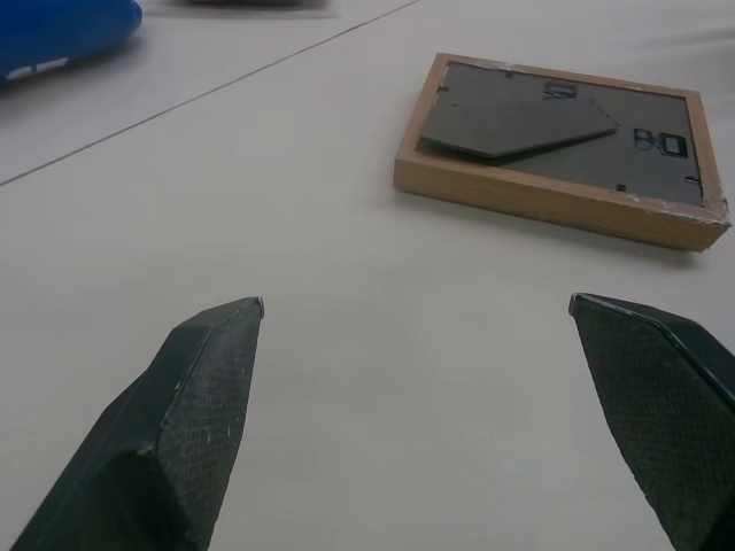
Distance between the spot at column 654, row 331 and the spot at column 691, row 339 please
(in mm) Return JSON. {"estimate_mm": 5}
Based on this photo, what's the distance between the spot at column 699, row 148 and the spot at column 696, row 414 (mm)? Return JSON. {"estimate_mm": 240}
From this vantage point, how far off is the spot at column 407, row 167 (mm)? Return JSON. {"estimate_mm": 229}
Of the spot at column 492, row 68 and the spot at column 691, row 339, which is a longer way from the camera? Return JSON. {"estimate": "spot at column 492, row 68"}
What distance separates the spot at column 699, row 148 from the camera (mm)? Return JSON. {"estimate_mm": 243}
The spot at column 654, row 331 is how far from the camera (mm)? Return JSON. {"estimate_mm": 73}
